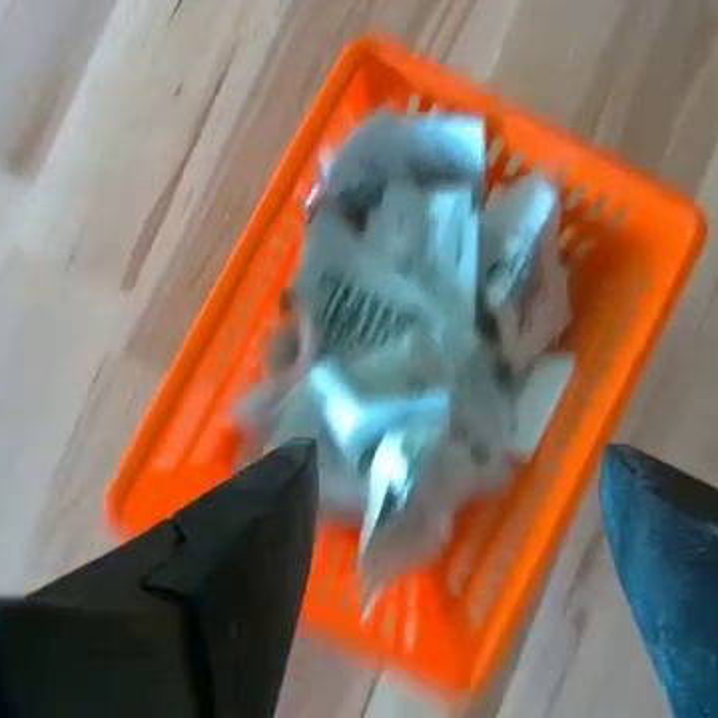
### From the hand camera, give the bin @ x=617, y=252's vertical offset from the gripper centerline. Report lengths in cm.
1.9 cm up

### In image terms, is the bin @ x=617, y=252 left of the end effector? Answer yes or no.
No

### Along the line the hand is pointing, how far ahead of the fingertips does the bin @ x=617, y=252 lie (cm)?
11.4 cm

